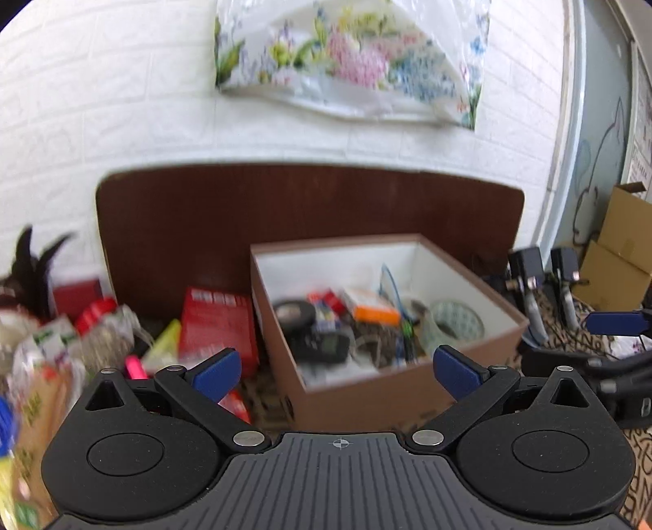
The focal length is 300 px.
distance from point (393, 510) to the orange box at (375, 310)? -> Just about 38.6 cm.
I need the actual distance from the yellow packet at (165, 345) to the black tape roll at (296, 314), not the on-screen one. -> About 18.5 cm apart.
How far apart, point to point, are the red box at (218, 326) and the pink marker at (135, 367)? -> Looks like 13.1 cm.
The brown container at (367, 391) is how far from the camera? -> 25.1 cm.
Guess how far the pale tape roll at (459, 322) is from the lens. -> The depth is 44.7 cm.
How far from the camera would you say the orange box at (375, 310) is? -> About 42.4 cm.
